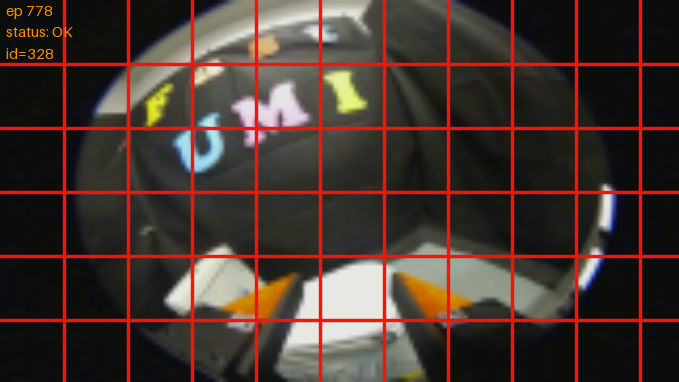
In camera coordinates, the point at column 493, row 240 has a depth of 66.5 centimeters.
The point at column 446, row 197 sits 91.9 centimeters from the camera.
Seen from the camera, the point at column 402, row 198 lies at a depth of 103.6 centimeters.
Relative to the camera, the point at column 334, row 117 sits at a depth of 88.2 centimeters.
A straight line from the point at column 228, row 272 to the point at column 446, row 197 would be 107.8 centimeters long.
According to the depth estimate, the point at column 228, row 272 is 42.8 centimeters from the camera.
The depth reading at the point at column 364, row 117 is 91.2 centimeters.
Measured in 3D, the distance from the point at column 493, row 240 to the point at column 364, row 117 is 100.3 centimeters.
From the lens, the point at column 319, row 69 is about 85.0 centimeters away.
